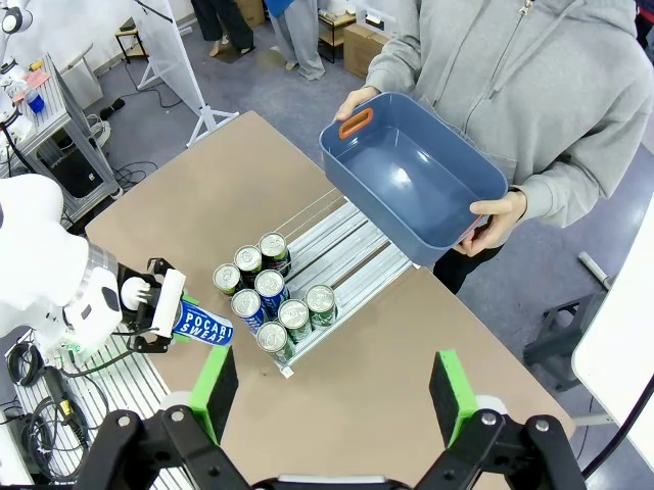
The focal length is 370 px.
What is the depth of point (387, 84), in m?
0.670
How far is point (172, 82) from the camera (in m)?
2.128
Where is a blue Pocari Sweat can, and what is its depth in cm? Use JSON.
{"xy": [201, 323], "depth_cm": 54.0}
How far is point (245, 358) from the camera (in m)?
0.718
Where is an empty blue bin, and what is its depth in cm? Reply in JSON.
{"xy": [414, 174], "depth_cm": 65.4}
